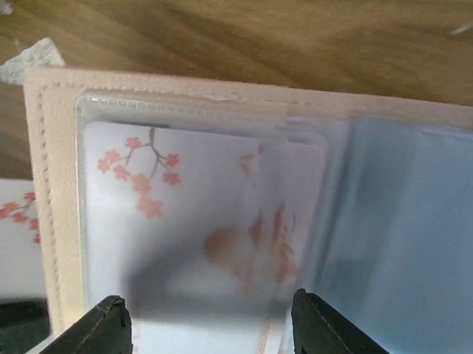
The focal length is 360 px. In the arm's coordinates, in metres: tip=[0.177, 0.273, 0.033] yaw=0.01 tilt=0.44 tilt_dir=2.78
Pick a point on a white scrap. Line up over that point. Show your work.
White scrap: pixel (43, 54)
Where the gripper would land: (217, 307)
Offset right in the image ≈ -0.069 m
Offset up in the image ≈ 0.068 m
Image right, in the arm's axes = (cos(yaw), sin(yaw)) = (cos(0.01), sin(0.01)) = (1.000, 0.010)
Image up, in the arm's axes = (-sin(yaw), cos(yaw)) = (-0.010, 1.000)
Move = offset right × image right + offset up × image up = -0.069 × (1.000, 0.010) + 0.068 × (-0.010, 1.000) = (-0.070, 0.067) m
Goal = tip + move = (0.177, 0.273) + (-0.070, 0.067) = (0.107, 0.340) m
Length of the move = √((-0.070)² + 0.067²) = 0.097 m
Already lined up (within 0.02 m)? 0.097 ≥ 0.02, so no
